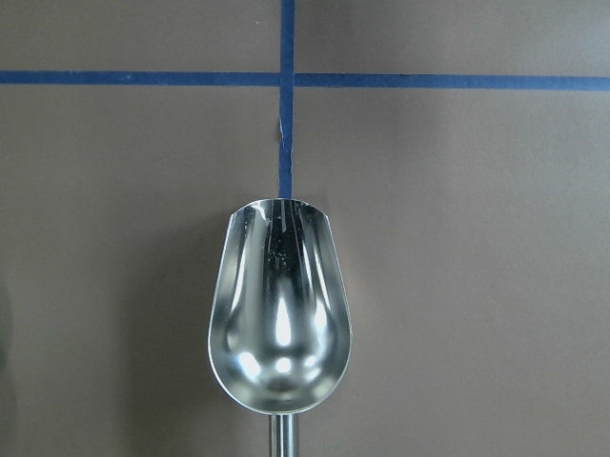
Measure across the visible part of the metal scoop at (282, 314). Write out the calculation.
True size ≈ 17.9 cm
Opposite edges: (269, 429), (295, 200)
Size in the image = √((295 - 269)² + (429 - 200)²) = 230 px
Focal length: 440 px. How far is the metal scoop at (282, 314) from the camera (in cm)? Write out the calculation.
Distance from the camera = focal length × true size / size in the image = 440 × 17.9 / 230 = 34.2 cm
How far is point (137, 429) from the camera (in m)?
0.34
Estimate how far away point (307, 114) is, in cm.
33.4
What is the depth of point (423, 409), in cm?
34.4
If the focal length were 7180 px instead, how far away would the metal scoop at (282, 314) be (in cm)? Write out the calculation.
Distance from the camera = focal length × true size / size in the image = 7180 × 17.9 / 230 = 558.8 cm
